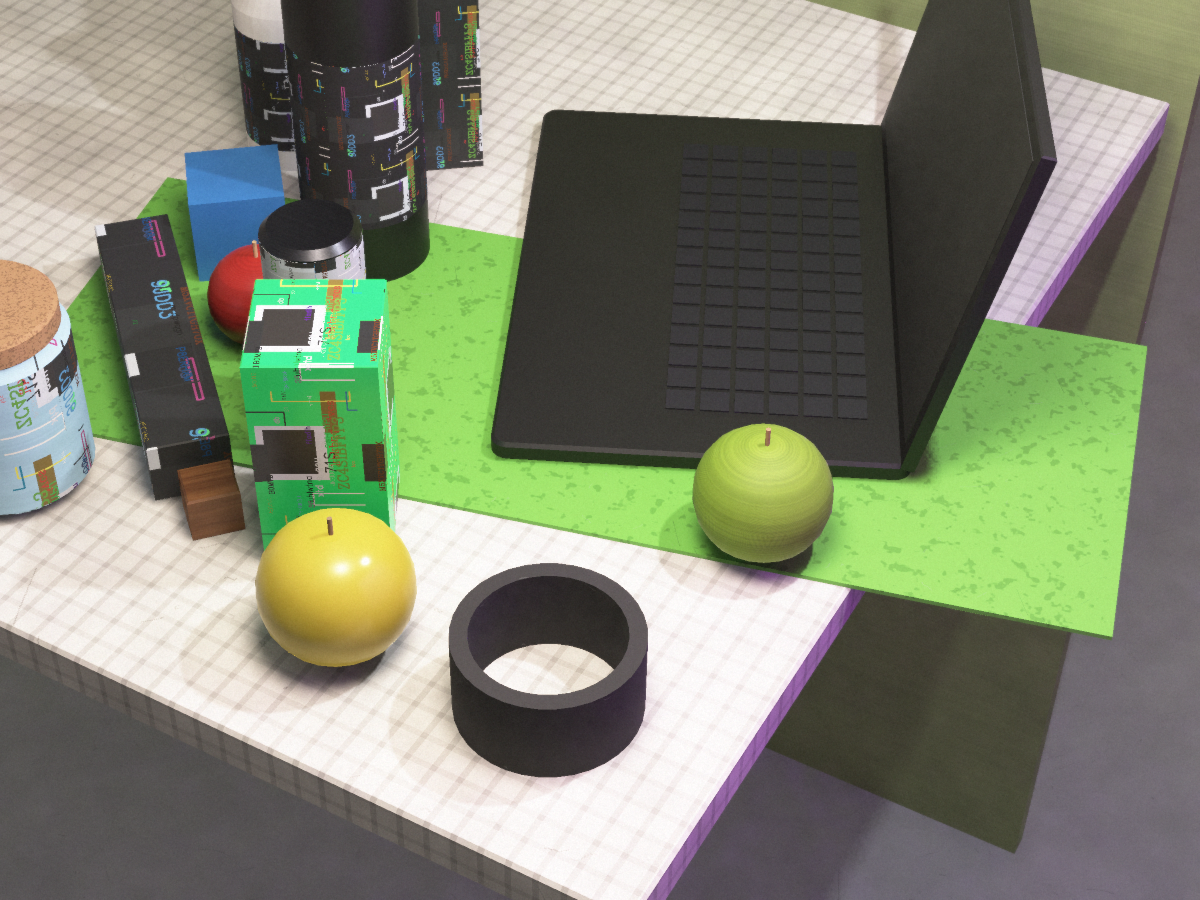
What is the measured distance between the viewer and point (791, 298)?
1.215m

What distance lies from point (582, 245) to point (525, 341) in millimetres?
99

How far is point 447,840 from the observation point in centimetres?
94.2

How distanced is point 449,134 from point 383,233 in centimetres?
12.9

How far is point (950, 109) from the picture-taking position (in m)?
1.172

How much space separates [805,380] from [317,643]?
33.5cm

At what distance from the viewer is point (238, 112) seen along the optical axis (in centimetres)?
138.5

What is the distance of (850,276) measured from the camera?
123.1cm

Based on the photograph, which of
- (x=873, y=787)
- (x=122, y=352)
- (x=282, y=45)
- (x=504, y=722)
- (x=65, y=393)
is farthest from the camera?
(x=873, y=787)

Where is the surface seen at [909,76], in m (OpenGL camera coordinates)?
(0.195, 0.235, -1.300)

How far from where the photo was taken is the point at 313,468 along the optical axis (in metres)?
1.020

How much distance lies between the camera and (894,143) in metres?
1.301

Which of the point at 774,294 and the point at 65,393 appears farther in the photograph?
the point at 774,294

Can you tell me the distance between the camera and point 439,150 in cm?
132.7

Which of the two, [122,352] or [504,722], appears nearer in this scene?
[504,722]

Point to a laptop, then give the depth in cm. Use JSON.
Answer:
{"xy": [776, 263], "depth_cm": 124.0}

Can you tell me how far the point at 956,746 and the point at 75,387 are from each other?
110.9cm

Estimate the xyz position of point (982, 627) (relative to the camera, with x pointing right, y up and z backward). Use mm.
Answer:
(340, -158, -1836)
